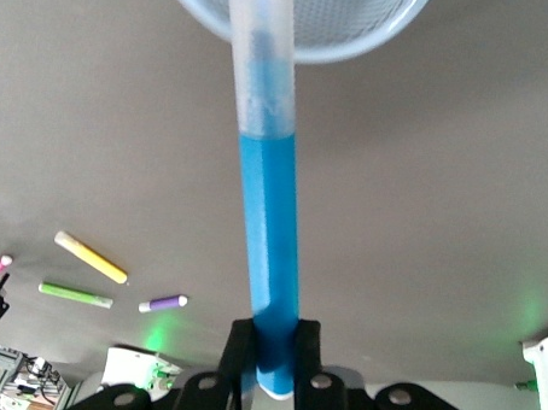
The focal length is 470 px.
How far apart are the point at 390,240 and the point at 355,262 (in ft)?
0.226

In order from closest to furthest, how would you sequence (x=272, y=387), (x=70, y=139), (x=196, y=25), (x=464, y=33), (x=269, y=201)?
(x=269, y=201) < (x=272, y=387) < (x=464, y=33) < (x=196, y=25) < (x=70, y=139)

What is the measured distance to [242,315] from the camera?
30.73 inches

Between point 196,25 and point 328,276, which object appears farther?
point 328,276

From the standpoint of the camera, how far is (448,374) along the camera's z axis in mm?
831

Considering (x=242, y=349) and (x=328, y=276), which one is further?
(x=328, y=276)

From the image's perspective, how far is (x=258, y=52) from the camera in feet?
0.365

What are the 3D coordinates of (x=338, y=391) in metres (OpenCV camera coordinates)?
(0.016, 0.046, 0.115)

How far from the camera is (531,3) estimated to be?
0.230 meters

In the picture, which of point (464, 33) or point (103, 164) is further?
point (103, 164)

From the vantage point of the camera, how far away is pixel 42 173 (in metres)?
0.502

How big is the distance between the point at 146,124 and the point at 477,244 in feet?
1.052

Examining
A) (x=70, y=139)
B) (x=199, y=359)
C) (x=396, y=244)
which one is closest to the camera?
(x=70, y=139)

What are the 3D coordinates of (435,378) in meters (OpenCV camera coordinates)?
(0.304, 0.326, 0.872)

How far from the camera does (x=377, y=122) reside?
328mm

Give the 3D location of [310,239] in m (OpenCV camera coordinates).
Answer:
(0.040, 0.037, 0.502)

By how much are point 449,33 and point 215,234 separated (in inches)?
13.95

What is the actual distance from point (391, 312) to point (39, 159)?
467 millimetres

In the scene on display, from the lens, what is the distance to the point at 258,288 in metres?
0.145

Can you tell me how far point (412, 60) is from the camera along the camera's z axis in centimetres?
27.7

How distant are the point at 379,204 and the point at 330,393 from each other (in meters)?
0.317

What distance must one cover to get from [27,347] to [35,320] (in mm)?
491

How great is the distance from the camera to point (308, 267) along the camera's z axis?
565 mm
